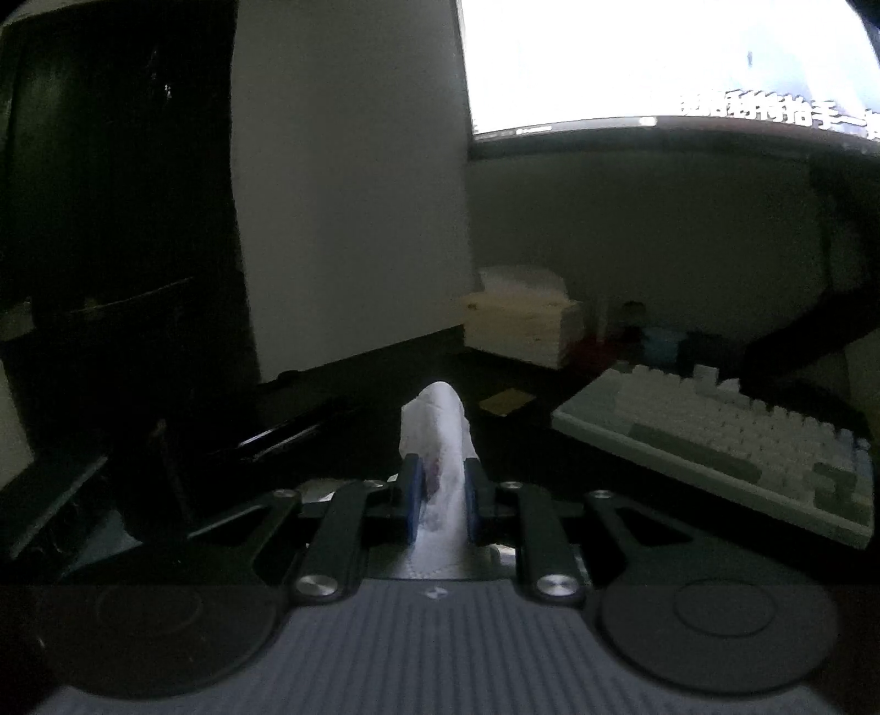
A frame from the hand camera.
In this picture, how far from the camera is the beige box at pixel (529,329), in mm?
Roughly 487 mm.
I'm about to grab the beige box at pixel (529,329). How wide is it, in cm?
Roughly 8.2 cm.
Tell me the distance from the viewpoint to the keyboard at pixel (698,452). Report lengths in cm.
Roughly 26.5 cm.
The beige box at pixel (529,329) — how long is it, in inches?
Roughly 6.2 in.
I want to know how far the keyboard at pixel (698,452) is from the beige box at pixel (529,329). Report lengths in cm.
Roughly 26.4 cm.
